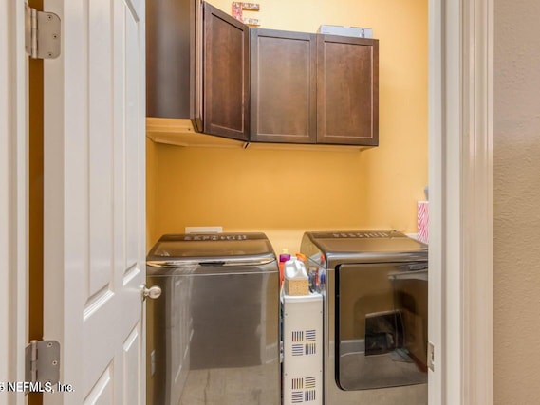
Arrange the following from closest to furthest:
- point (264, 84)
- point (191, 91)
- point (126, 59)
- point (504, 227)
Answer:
point (504, 227), point (126, 59), point (191, 91), point (264, 84)

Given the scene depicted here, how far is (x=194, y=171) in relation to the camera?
2137 mm

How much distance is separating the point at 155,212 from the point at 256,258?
0.93m

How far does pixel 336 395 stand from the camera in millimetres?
1519

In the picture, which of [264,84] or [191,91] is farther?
[264,84]

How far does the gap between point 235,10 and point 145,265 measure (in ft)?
5.87

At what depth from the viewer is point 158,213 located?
2.09 metres

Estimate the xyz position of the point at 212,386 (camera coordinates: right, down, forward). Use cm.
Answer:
(-28, 88, 144)

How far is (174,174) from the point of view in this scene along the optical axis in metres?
2.12

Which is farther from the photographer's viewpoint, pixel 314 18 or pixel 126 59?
pixel 314 18

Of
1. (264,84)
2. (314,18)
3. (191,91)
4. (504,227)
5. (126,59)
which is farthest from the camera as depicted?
(314,18)

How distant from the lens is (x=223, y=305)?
1451 millimetres

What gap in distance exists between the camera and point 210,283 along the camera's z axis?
1450 mm

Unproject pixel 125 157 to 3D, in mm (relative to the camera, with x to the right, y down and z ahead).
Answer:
(-482, -149, 1010)

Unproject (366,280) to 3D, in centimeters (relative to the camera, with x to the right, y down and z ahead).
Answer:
(50, 40, 155)

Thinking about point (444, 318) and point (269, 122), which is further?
point (269, 122)

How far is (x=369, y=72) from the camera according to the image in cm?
196

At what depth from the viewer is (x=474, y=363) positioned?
0.60 metres

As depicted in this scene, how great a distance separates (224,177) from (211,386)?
4.23 ft

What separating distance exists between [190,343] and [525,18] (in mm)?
1612

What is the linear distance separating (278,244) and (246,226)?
0.28 m

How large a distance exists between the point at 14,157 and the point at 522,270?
1011 millimetres

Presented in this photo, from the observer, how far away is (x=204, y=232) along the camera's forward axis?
2121 millimetres
